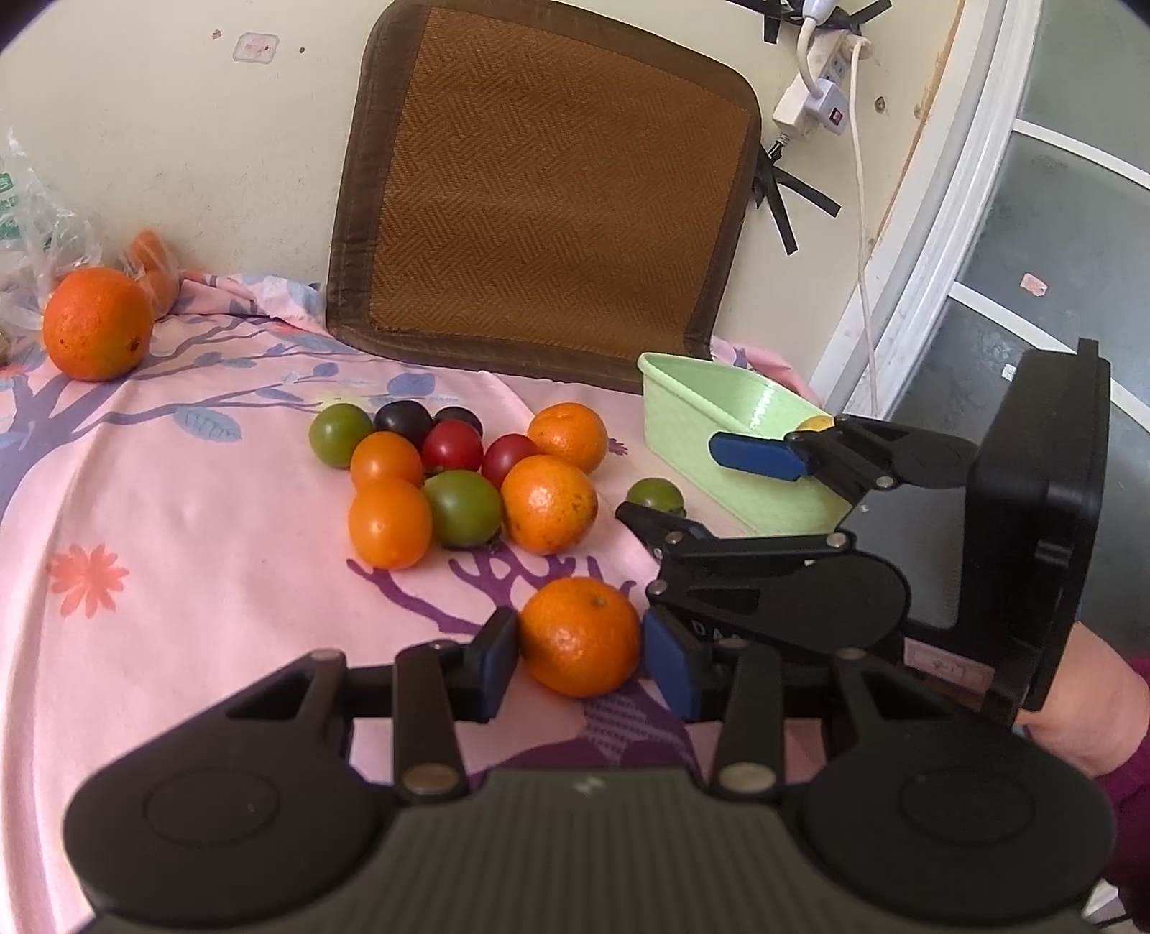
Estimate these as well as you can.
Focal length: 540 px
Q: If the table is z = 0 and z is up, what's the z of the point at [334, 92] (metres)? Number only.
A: 0.180
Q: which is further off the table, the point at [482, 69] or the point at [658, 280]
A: point at [482, 69]
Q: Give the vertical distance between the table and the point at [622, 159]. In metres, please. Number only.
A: 0.188
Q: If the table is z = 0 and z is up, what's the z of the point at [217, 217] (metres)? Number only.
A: 0.066
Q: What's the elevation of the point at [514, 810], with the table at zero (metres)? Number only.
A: 0.072
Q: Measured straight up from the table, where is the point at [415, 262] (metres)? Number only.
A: 0.049
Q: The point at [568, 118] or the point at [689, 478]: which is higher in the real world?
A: point at [568, 118]
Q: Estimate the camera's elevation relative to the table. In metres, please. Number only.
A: 0.129
